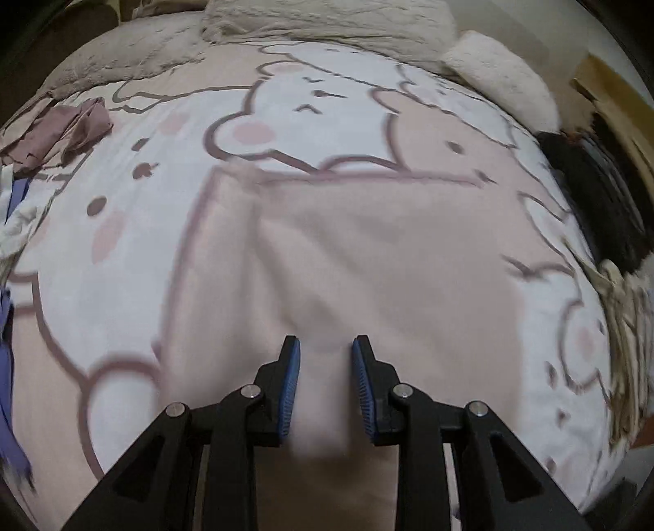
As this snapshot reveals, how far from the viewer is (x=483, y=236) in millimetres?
188

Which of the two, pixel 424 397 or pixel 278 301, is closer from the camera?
pixel 424 397

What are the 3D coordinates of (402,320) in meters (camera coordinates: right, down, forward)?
(0.046, 0.024, 0.144)

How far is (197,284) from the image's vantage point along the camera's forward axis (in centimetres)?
13.3

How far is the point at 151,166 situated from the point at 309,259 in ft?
0.556

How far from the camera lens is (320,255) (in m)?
0.154

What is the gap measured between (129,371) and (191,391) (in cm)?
4.2

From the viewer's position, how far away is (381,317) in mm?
143

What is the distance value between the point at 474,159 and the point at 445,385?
268 millimetres

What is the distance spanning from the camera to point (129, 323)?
11.4cm

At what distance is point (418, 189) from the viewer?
0.196 meters

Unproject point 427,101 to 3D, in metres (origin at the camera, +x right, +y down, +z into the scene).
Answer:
(0.163, -0.283, 0.299)

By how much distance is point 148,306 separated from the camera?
0.121 meters

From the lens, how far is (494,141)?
298 mm

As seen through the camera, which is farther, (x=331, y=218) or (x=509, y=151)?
(x=509, y=151)

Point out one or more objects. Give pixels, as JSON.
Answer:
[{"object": "mauve crumpled garment", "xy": [61, 131]}]

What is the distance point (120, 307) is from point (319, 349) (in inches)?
4.95

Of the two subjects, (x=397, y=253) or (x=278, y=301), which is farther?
(x=397, y=253)
